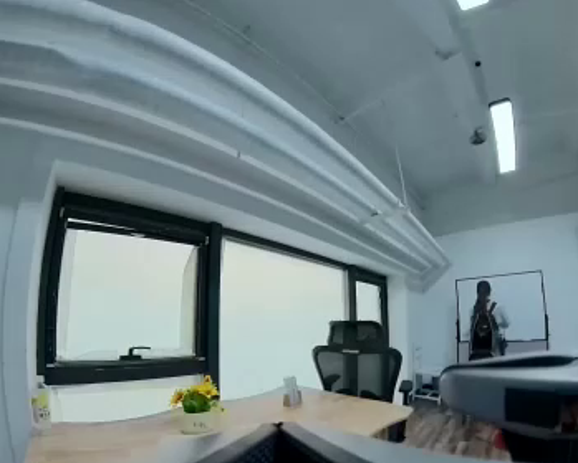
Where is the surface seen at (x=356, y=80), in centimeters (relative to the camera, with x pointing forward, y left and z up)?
(208.0, -58.0, 131.9)

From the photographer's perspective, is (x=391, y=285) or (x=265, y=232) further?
(x=391, y=285)

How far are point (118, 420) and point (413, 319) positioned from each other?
11.601ft

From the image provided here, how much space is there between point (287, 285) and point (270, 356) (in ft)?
1.938

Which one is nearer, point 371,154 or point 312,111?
point 312,111

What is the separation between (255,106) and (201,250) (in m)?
0.897

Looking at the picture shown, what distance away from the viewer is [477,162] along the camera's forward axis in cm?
299.6

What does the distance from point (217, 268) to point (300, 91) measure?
1582 mm

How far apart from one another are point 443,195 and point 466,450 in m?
3.542

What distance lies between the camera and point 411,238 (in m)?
2.593

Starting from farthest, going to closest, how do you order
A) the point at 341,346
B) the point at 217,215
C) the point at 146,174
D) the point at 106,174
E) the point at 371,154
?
the point at 371,154 > the point at 217,215 > the point at 341,346 > the point at 146,174 > the point at 106,174

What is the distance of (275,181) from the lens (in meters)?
1.610

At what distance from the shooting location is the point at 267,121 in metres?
1.089

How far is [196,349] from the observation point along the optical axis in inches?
51.37

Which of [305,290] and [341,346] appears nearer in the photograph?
[341,346]

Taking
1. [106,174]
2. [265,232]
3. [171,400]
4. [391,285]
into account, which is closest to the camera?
[171,400]

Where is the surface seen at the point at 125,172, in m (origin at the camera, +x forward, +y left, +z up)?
(1.018, 0.723, 0.296)

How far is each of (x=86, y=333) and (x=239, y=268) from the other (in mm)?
1022

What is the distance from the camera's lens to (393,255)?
117.30 inches

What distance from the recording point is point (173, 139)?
1.189 metres

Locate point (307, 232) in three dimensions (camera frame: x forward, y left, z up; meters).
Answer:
(1.843, -0.133, -0.004)

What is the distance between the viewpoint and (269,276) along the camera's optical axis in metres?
1.872

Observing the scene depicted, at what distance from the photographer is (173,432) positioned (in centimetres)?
62.9
